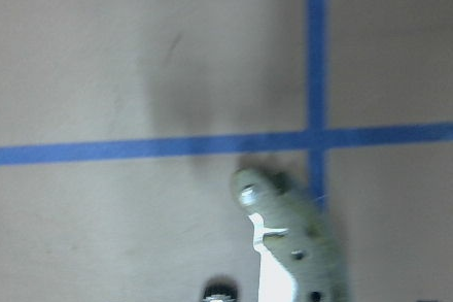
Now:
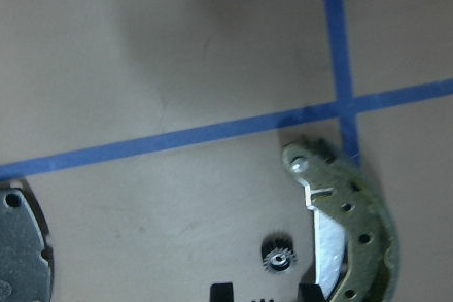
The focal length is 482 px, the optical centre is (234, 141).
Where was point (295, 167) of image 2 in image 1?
[246, 197]
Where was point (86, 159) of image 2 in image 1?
[29, 157]
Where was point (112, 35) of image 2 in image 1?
[73, 26]
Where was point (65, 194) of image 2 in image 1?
[0, 193]
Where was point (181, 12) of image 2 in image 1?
[148, 11]
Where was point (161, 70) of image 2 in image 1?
[119, 71]
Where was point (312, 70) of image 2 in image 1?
[281, 92]
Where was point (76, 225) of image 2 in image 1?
[7, 230]
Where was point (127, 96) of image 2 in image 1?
[80, 94]
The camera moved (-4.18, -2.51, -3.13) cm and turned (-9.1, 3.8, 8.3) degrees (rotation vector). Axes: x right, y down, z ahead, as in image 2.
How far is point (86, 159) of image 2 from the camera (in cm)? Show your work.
In image 1: (29, 157)
Lens distortion: small
Without the rotation = (29, 157) rotated by (9.1, -3.8, -8.3) degrees = (-11, 113)
Shift in x = -11 − 86 = -97 px
Pixels from centre = -11 − 234 = -245 px
Depth = (focal length × move right − pixels from centre × move ahead) / shift = (482 × (-4.18) − (-245) × (-3.13)) / (-97) = (-2014.76 − 766.85) / (-97) = -2781.61 / (-97) = 28.7 cm
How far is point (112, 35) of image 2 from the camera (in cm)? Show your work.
In image 1: (73, 26)
Lens distortion: small
Without the rotation = (73, 26) rotated by (9.1, -3.8, -8.3) degrees = (6, -33)
Shift in x = 6 − 112 = -106 px
Pixels from centre = 6 − 234 = -228 px
Depth = (focal length × move right − pixels from centre × move ahead) / shift = (482 × (-4.18) − (-228) × (-3.13)) / (-106) = (-2014.76 − 713.64) / (-106) = -2728.4 / (-106) = 25.7 cm
